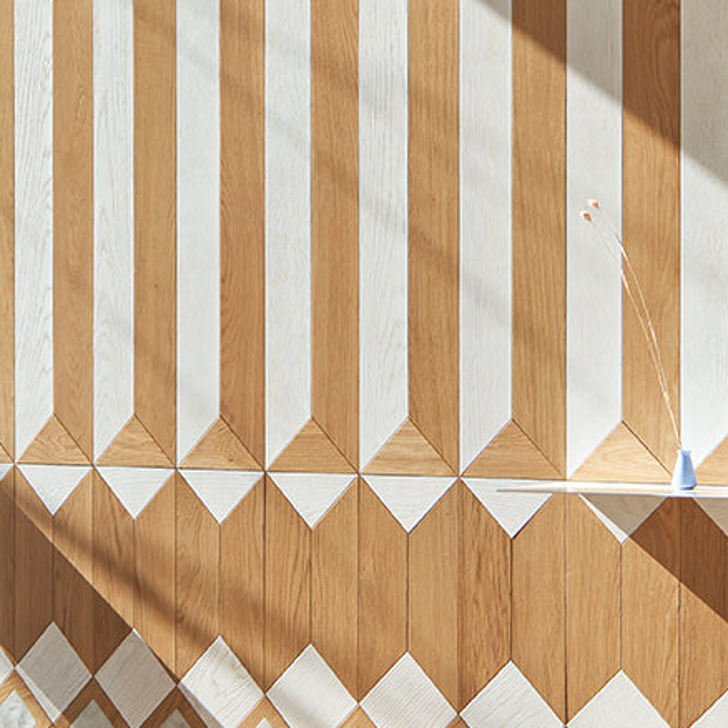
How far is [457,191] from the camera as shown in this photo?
10.3ft

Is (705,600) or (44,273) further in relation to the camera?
(44,273)

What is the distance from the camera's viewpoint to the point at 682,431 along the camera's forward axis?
291 centimetres

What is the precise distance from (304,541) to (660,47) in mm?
1132

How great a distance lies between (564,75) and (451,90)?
0.23 meters

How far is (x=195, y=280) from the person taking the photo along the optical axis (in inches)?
136

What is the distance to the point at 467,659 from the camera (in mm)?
3102

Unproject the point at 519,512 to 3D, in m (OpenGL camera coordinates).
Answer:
(0.27, -0.26, -3.06)

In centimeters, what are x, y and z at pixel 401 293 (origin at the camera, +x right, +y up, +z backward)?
(7, 13, -320)

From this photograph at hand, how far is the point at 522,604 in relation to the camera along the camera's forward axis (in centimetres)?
305

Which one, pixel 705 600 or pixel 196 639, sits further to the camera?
pixel 196 639

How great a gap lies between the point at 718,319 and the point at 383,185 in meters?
0.70

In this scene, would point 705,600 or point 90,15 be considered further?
point 90,15

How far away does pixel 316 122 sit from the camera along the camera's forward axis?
329cm

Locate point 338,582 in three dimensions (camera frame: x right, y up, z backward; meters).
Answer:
(-0.05, -0.41, -3.26)

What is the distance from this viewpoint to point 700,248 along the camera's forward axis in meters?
2.88

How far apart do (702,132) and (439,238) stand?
53cm

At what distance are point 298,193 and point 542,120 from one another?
1.74ft

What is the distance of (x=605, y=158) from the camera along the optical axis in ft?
9.76

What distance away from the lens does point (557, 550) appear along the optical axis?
3.02 m

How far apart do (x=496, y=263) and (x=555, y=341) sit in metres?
0.18
